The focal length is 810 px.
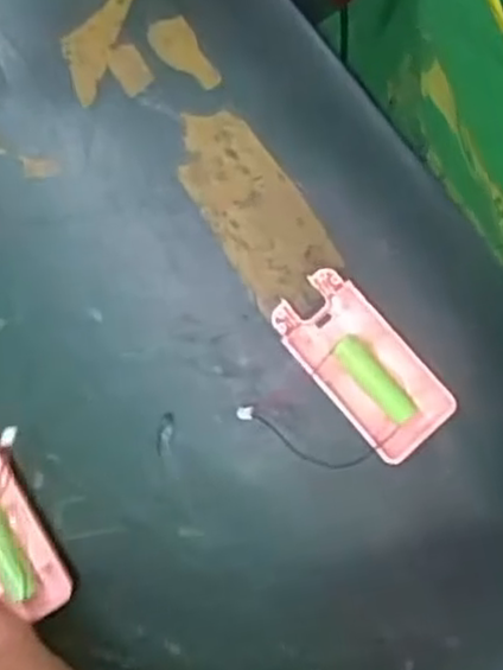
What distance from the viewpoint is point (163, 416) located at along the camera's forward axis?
1.413 ft

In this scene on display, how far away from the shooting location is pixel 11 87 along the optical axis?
43.9cm

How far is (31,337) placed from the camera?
1.423 ft

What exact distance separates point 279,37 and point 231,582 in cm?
28.0

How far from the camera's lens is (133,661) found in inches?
17.01

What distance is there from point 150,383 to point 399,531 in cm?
14.5

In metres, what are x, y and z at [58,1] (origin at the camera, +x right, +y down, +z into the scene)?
(-0.108, -0.187, 0.436)

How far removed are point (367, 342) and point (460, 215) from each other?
8.2 centimetres

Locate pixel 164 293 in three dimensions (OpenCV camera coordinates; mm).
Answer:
(-45, -24, 429)

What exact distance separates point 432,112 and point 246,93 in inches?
4.11

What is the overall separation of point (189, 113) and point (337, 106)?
3.15 inches

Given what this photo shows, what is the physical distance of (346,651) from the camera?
42.6 centimetres

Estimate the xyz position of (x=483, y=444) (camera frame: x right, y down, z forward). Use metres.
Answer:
(0.116, 0.052, 0.415)

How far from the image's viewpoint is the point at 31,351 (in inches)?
17.10

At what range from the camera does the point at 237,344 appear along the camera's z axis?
1.408ft

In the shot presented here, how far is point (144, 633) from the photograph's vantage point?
432mm

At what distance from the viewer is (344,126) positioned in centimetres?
42.2

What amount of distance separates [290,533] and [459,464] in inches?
3.56
